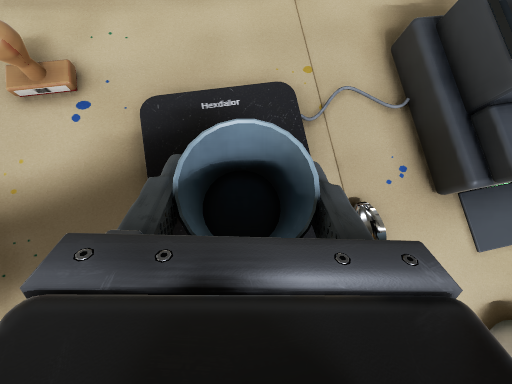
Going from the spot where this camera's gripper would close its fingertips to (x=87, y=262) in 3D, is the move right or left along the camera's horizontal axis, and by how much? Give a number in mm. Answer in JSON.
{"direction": "left", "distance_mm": 37}

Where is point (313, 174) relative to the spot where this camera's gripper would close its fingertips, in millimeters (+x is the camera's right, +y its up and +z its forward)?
(36, -4, -36)

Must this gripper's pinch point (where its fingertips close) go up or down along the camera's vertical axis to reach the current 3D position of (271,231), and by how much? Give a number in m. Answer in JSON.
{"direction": "down", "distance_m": 0.044}

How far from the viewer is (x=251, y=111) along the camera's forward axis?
0.900 ft

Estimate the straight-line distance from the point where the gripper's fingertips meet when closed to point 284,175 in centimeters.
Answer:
2.6

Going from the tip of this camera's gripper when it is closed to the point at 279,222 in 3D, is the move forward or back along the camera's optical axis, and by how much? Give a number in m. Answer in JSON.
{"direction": "forward", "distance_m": 0.030}

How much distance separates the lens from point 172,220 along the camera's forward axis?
0.402 ft

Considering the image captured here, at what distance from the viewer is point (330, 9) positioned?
0.333 m

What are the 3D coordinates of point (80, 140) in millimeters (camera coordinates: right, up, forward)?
(-186, 55, 269)

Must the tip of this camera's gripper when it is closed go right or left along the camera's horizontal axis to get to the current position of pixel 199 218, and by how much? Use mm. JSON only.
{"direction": "left", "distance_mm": 31}

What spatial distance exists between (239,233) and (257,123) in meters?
0.094

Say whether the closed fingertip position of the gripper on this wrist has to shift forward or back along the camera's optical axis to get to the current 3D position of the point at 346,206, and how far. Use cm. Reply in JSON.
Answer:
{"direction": "back", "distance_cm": 4.3}

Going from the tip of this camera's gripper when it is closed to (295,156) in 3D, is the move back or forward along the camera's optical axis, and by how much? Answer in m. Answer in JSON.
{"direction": "back", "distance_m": 0.024}

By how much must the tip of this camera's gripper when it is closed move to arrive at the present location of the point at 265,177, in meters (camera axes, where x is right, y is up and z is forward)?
(0.014, -0.002, 0.040)

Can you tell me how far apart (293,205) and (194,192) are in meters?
0.064

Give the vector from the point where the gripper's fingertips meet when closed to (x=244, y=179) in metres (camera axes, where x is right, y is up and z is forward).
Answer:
(-0.002, -0.003, 0.040)

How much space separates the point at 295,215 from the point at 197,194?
0.067m

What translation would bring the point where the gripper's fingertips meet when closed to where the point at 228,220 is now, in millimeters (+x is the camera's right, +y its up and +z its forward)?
(-14, -35, 33)

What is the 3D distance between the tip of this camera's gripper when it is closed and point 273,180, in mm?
38

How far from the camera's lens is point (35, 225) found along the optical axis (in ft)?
0.817
